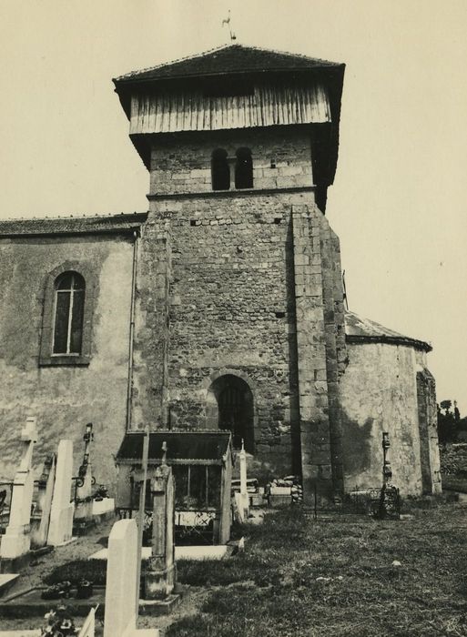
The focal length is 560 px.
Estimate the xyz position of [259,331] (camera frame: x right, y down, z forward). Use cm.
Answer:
(73, 37, 1550)

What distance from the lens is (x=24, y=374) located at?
1566 cm

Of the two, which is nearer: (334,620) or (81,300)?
(334,620)

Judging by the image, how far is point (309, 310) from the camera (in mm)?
15258

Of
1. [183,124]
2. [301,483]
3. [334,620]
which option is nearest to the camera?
[334,620]

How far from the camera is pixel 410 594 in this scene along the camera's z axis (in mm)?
6309

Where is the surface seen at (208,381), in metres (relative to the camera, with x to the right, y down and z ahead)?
(-0.67, 1.73, 15.27)

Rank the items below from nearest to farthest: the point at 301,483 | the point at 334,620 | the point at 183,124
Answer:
the point at 334,620 → the point at 301,483 → the point at 183,124

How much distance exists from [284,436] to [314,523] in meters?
3.58

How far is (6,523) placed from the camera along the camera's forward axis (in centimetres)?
1105

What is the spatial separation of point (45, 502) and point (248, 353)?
709cm

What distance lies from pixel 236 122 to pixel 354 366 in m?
8.08

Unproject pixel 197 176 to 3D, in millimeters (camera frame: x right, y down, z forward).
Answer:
(-1095, -4283, 16812)

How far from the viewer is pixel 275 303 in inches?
617

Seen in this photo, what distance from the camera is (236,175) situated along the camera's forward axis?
1825 centimetres

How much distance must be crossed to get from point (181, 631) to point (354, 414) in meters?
11.6

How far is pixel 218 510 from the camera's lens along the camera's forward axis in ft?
30.9

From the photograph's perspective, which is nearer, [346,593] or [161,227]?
[346,593]

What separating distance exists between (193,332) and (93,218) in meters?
5.36

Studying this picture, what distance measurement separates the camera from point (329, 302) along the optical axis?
612 inches

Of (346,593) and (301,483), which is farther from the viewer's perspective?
(301,483)

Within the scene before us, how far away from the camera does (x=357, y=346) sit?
16.7m

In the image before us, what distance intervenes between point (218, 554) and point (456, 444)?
32.2 metres
